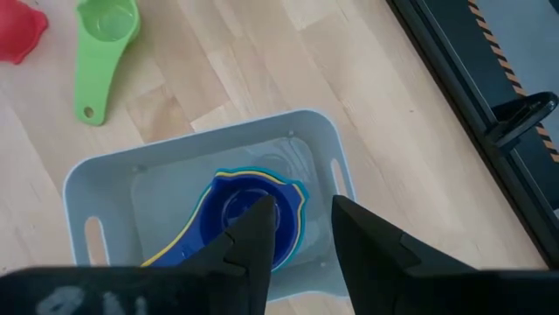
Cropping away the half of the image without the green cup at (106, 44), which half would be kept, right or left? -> Left
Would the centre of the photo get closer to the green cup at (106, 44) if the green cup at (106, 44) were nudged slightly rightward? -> Yes
